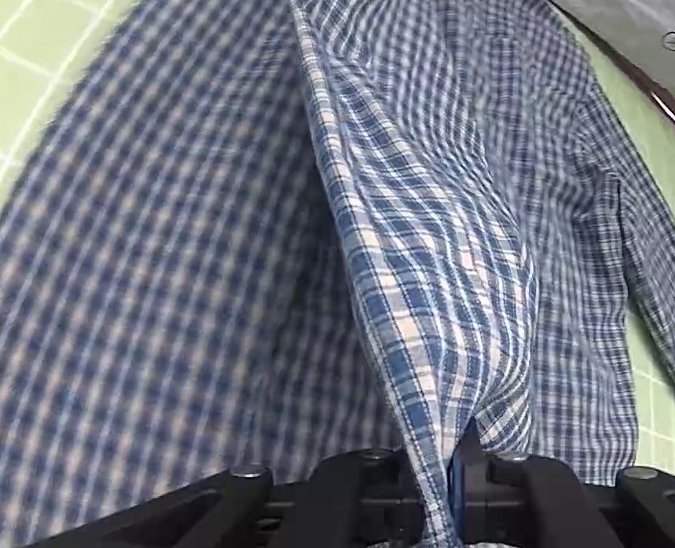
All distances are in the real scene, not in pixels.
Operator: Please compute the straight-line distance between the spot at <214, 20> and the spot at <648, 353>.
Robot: 39.5cm
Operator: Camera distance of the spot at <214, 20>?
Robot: 27.7cm
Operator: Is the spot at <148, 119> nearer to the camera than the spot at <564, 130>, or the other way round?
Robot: The spot at <148, 119>
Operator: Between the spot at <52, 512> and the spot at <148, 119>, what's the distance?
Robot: 16.5cm
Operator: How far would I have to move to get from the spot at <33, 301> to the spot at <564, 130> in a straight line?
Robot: 39.5cm
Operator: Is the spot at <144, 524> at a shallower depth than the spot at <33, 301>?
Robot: Yep
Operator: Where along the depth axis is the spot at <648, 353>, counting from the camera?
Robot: 42.1cm
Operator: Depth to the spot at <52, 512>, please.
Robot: 18.1cm
